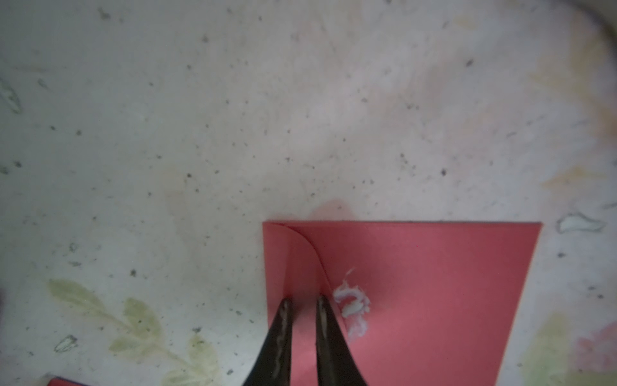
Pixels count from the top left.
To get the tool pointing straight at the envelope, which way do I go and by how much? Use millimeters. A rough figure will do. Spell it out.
Fifty-one millimetres to the right and twelve millimetres up.
